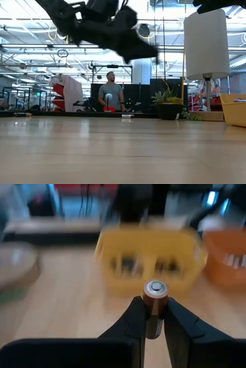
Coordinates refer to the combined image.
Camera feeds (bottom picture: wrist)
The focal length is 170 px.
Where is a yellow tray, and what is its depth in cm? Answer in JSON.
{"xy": [150, 263], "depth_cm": 40.2}
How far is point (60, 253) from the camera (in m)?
0.422
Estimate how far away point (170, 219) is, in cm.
59.7
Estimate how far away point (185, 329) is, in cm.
6.6
